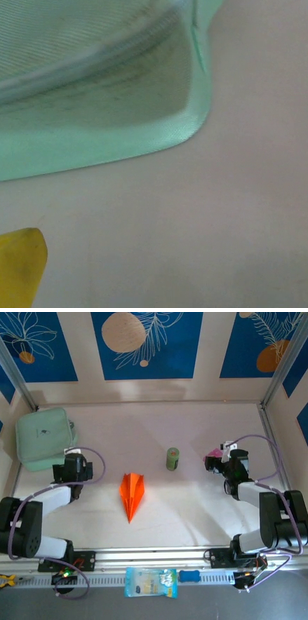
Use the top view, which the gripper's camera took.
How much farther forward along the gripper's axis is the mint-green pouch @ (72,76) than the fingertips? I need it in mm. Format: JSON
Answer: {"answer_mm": 51}
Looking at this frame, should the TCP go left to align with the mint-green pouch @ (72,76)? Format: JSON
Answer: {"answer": true}
